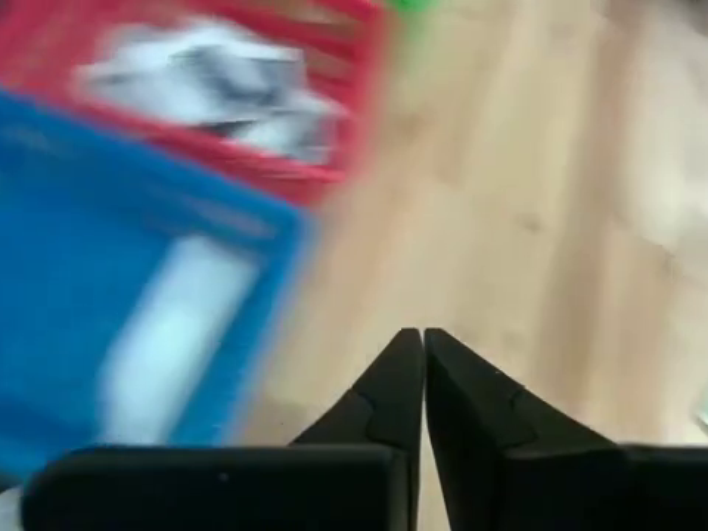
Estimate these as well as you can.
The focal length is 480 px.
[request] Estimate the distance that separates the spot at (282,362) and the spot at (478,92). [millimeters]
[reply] Approx. 215 millimeters.
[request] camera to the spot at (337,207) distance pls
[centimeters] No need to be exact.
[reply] Approx. 26 centimeters.
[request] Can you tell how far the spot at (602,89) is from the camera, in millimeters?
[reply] Approx. 338 millimeters.
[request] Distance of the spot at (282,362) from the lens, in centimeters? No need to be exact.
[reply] Approx. 22 centimeters.
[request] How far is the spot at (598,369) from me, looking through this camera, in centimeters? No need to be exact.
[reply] Approx. 25 centimeters.
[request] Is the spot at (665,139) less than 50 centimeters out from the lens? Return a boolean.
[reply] True
